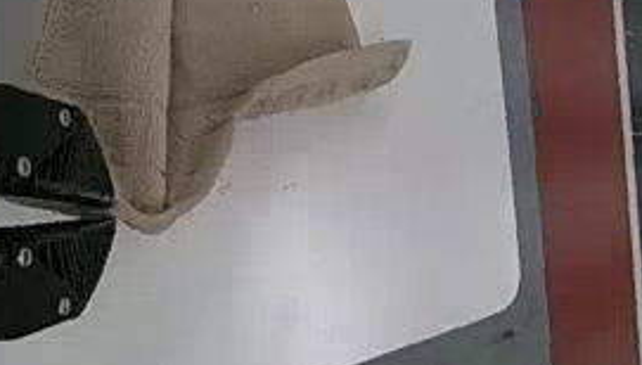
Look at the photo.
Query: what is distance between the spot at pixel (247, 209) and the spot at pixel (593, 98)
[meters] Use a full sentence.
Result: The straight-line distance between the spot at pixel (247, 209) and the spot at pixel (593, 98) is 2.53 metres.
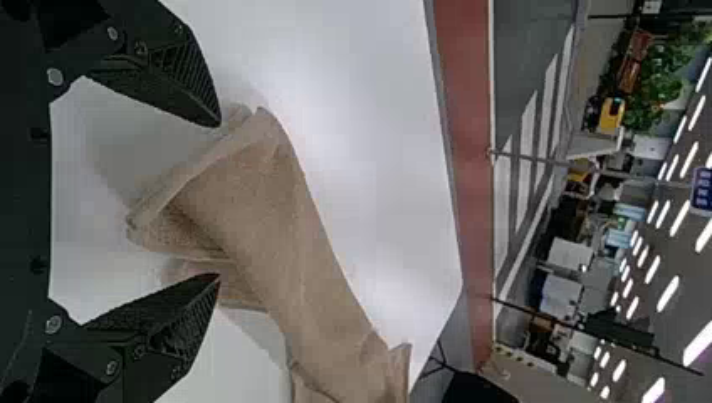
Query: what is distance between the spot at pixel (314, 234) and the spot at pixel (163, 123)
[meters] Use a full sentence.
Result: The straight-line distance between the spot at pixel (314, 234) and the spot at pixel (163, 123) is 0.19 metres.
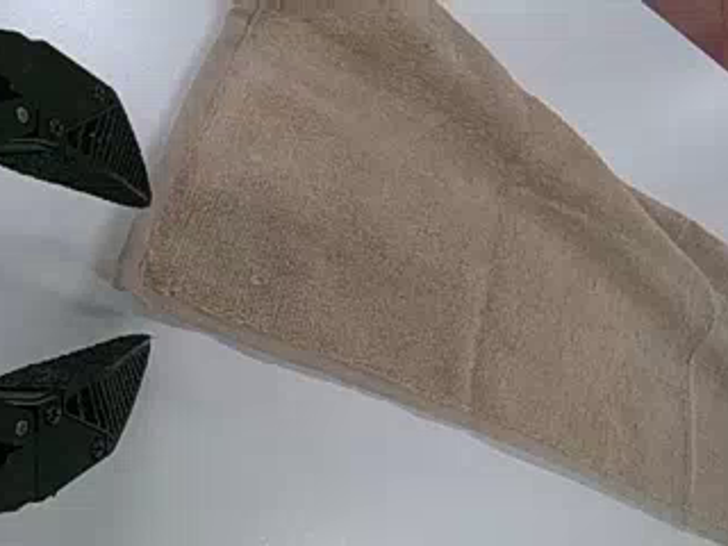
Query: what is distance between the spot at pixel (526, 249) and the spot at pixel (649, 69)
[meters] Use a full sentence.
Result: The straight-line distance between the spot at pixel (526, 249) and the spot at pixel (649, 69) is 0.27 metres.
